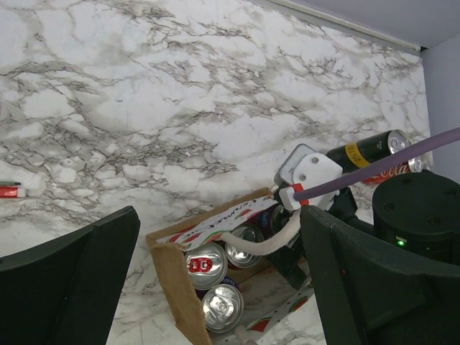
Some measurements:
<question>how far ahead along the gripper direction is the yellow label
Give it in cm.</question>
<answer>26.0 centimeters</answer>
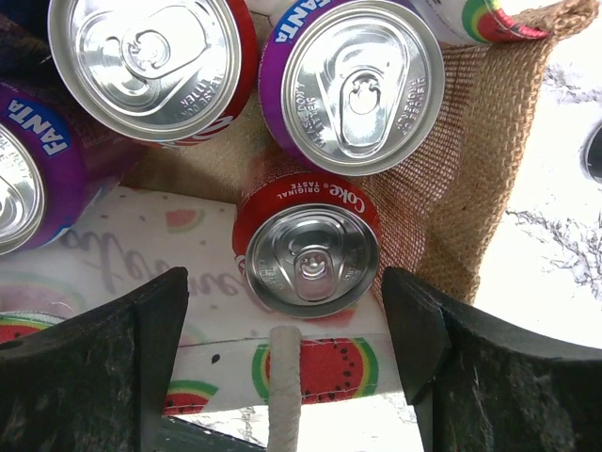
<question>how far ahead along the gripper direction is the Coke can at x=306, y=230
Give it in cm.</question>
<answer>0.7 centimeters</answer>
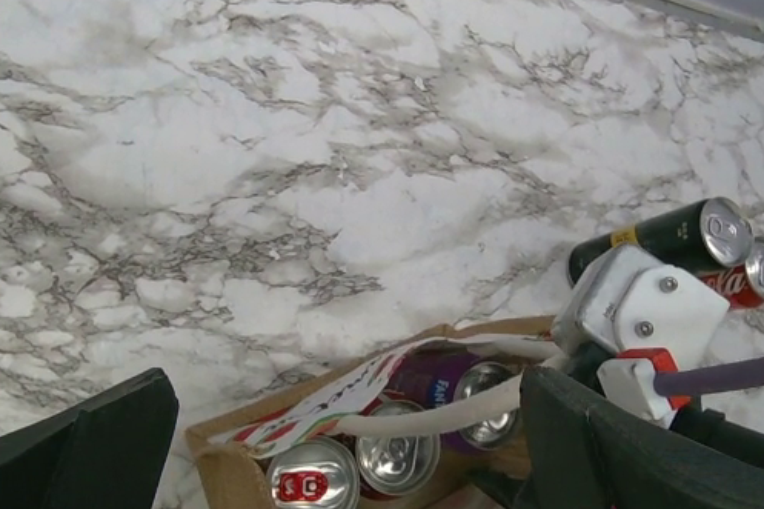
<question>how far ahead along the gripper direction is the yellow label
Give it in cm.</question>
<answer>28.6 centimeters</answer>
